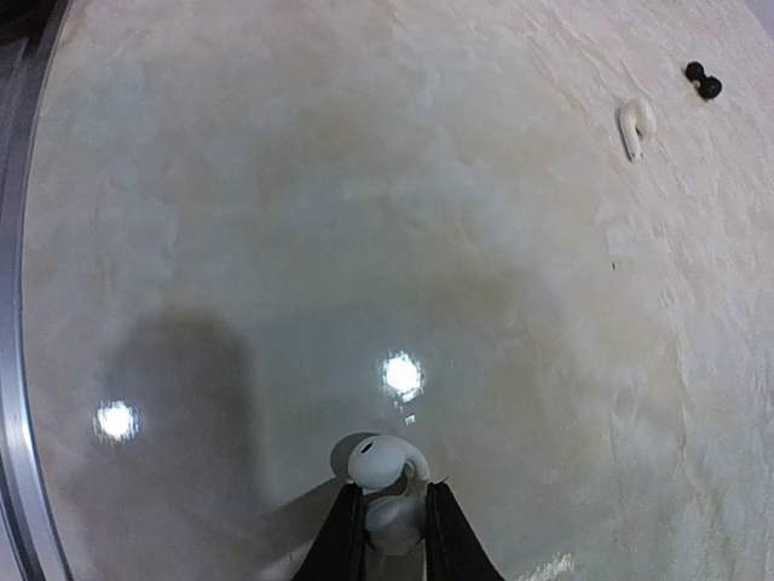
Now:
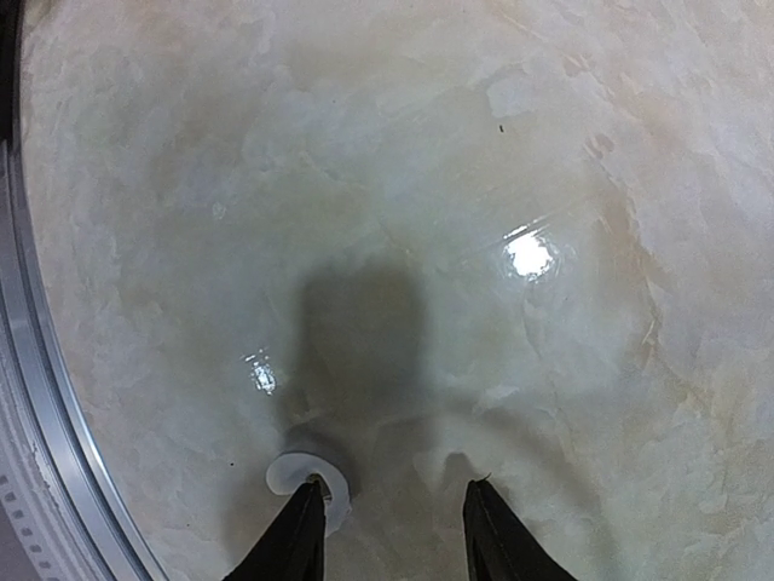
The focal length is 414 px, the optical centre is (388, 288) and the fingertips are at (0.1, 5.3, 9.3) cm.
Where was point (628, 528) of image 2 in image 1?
out of view
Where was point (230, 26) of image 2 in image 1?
[389, 59]
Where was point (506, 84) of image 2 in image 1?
[618, 229]
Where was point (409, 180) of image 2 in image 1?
[547, 288]
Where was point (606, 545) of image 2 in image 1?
out of view
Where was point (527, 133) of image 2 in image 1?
[628, 275]
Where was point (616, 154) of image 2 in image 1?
[675, 305]
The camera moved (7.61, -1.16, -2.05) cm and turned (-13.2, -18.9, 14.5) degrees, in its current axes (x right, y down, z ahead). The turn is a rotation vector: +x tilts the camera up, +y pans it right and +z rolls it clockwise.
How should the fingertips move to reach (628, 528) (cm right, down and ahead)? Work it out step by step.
In image 1: out of view, so can't triangulate
Depth ≈ 10.5 cm
Right of the camera ≈ 8.0 cm
Down from the camera ≈ 8.0 cm
Offset = (right, down, depth) - fingertips = (8.0, 8.0, 10.5) - (0.1, 5.3, 9.3) = (7.9, 2.7, 1.2) cm
Is that point where the fingertips would close? no
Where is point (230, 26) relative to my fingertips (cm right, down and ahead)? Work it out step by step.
In image 1: (389, 59)
Lens distortion: too large to triangulate
Depth ≈ 12.8 cm
Right of the camera ≈ -6.1 cm
Down from the camera ≈ -10.0 cm
Offset = (right, down, depth) - fingertips = (-6.1, -10.0, 12.8) - (0.1, 5.3, 9.3) = (-6.2, -15.3, 3.5) cm
Is that point where the fingertips would close? no
